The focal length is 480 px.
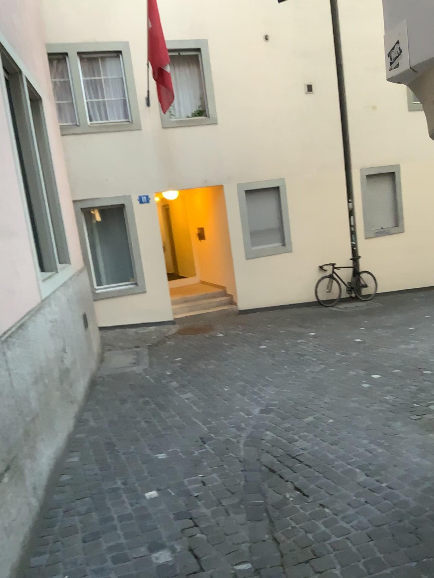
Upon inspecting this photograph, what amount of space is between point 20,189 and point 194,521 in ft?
9.45

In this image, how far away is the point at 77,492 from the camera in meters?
3.16

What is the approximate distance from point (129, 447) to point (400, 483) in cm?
205

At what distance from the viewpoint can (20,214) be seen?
3.77 m

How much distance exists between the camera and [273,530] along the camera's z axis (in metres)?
2.57

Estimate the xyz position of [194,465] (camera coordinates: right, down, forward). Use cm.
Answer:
(-15, 130, 343)

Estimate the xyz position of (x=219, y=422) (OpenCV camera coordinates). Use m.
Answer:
(0.03, 1.22, 4.21)

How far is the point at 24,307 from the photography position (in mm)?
3400

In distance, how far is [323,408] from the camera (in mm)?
4250

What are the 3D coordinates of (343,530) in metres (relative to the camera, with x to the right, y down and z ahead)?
(0.65, 1.26, 2.46)

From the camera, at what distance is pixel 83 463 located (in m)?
3.61

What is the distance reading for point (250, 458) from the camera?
3.45 m

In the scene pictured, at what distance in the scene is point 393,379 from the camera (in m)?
4.82

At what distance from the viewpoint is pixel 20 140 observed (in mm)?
4906

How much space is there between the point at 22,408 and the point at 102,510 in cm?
78

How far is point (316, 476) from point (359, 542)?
71cm
